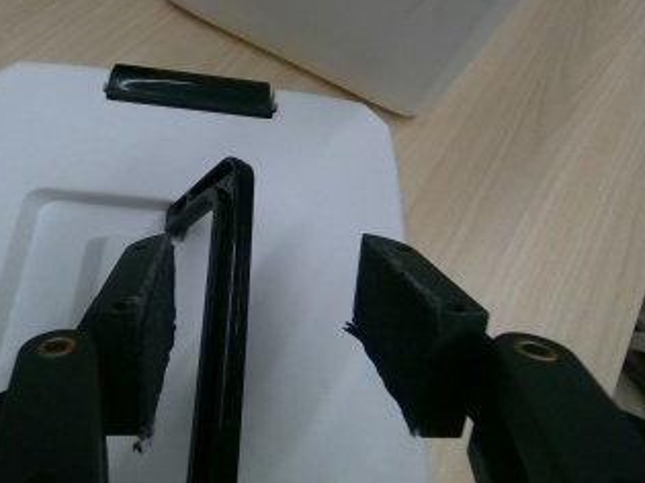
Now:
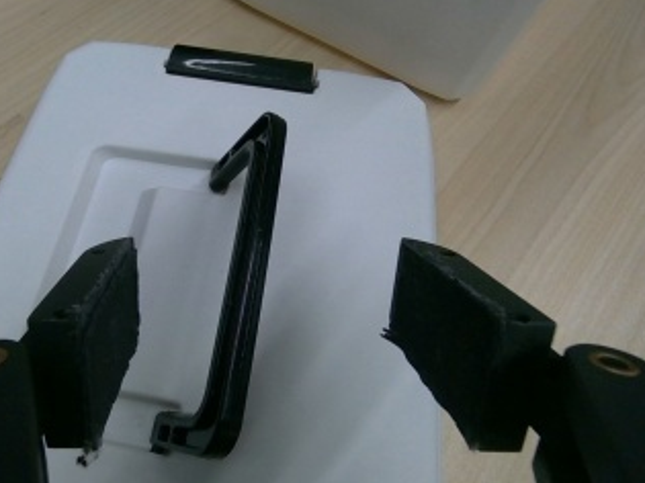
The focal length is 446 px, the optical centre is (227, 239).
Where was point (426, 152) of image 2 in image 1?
[394, 180]
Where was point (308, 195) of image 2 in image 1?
[275, 235]
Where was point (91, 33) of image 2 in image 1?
[15, 47]
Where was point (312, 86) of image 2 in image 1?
[270, 110]
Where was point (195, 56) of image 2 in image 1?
[139, 77]
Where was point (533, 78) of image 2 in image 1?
[485, 90]
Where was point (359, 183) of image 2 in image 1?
[328, 218]
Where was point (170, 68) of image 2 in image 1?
[112, 93]
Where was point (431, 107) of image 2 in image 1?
[391, 125]
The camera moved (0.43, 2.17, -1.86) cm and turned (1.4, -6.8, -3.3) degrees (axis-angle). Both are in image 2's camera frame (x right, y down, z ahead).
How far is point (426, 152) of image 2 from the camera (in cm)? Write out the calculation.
Match in image 1: (394, 180)
Lens distortion: small
Corrected for the turn = (394, 180) rotated by (-1.4, 6.8, 3.3) degrees = (460, 200)
Shift in y = 200 - 152 = 48 px
Pixels from centre = 200 - 239 = -39 px
Depth = (focal length * move down - pixels from centre * move ahead) / shift = (446 * 2.17 - (-39) * (-1.86)) / 48 = (967.82 - 72.54) / 48 = 895.28 / 48 = 18.7 cm
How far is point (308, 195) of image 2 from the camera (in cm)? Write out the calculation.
Match in image 1: (275, 235)
Lens distortion: small
Corrected for the turn = (275, 235) rotated by (-1.4, 6.8, 3.3) degrees = (329, 250)
Shift in y = 250 - 195 = 55 px
Pixels from centre = 250 - 239 = 11 px
Depth = (focal length * move down - pixels from centre * move ahead) / shift = (446 * 2.17 - 11 * (-1.86)) / 55 = (967.82 - (-20.46)) / 55 = 988.28 / 55 = 18.0 cm
